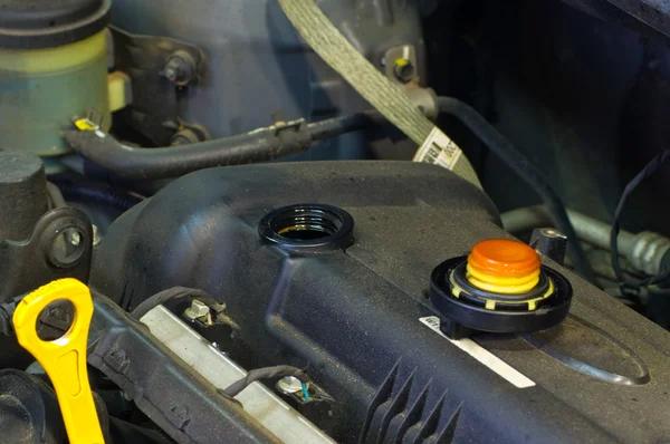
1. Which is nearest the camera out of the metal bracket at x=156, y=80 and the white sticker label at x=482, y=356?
the white sticker label
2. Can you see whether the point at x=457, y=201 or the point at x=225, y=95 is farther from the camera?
the point at x=225, y=95
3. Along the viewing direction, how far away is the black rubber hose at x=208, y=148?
95.7 centimetres
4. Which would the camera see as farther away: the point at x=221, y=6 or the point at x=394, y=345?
the point at x=221, y=6
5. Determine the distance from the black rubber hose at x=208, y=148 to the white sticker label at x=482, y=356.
30.7 centimetres
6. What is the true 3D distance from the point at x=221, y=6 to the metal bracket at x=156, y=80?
7.6 centimetres
